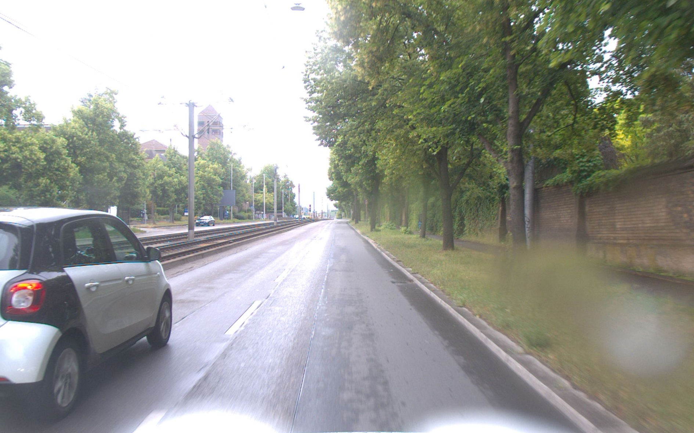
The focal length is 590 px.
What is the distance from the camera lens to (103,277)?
5.11 m

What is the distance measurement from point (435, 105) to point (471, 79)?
195cm

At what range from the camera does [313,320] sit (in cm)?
853

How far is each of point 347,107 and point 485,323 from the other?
1549 cm

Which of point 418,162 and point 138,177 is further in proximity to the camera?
point 138,177

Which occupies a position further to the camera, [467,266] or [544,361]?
[467,266]

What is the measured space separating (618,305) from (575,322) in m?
1.66

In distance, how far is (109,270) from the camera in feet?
17.5

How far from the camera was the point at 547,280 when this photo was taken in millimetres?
11624

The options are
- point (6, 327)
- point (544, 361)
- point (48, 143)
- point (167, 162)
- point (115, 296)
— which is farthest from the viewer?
point (167, 162)

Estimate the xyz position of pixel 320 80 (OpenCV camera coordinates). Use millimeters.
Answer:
(-966, -4830, 22062)

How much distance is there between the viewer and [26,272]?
4.12 metres

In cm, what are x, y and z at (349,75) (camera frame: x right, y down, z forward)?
(10, -453, 1993)

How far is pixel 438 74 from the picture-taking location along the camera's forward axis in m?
15.9

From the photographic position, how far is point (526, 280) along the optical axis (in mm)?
11458

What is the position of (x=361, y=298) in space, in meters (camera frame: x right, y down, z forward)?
(0.26, 1.41, 10.69)

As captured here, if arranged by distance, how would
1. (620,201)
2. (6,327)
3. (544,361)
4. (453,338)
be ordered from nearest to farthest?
(6,327) → (544,361) → (453,338) → (620,201)

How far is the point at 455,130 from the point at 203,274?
7159mm

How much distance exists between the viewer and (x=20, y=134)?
3272cm

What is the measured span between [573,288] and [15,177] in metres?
33.3

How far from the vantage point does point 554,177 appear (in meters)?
20.4

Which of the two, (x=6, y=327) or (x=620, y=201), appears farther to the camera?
(x=620, y=201)

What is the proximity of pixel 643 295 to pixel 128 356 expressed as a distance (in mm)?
7654
